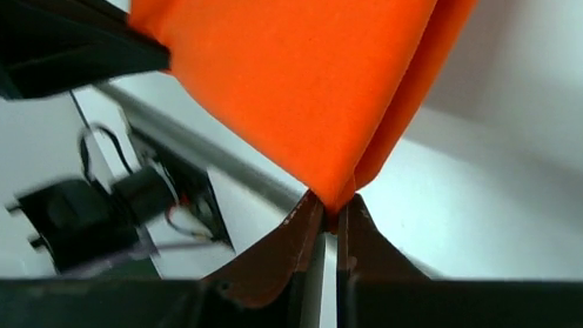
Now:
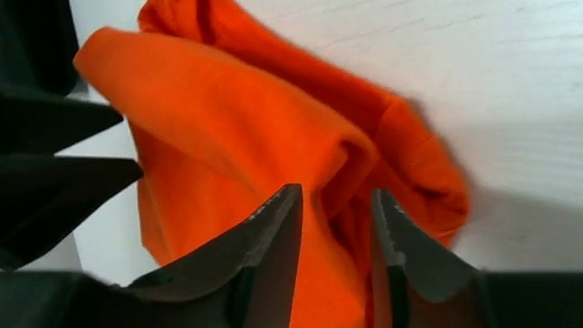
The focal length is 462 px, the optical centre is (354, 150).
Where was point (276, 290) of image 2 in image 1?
on the gripper
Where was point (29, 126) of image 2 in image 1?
out of view
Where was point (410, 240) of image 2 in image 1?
on the gripper
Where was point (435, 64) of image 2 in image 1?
out of view
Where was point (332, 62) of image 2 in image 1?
out of view
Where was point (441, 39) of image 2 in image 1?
out of view
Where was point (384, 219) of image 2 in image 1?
on the gripper
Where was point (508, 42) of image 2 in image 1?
out of view
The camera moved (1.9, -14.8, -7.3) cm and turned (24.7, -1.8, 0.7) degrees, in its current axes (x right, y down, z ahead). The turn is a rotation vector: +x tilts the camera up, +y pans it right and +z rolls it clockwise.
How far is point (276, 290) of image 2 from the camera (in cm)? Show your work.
In image 1: it moves with the camera, so can't triangulate
Estimated depth ≈ 11.0 cm
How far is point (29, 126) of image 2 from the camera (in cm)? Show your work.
In image 1: out of view, so can't triangulate
Estimated depth ≈ 30.7 cm
